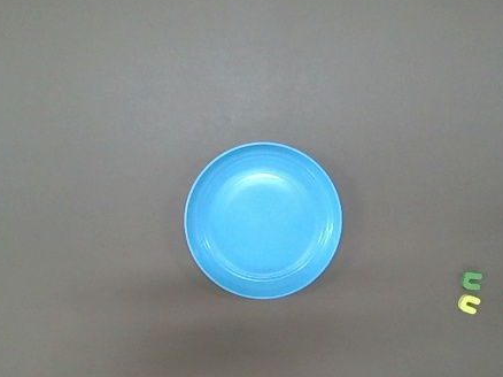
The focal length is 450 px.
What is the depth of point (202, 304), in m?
0.599
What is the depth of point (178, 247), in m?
0.588
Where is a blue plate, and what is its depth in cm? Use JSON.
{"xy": [263, 221], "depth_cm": 57.8}
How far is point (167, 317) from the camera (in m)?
0.601
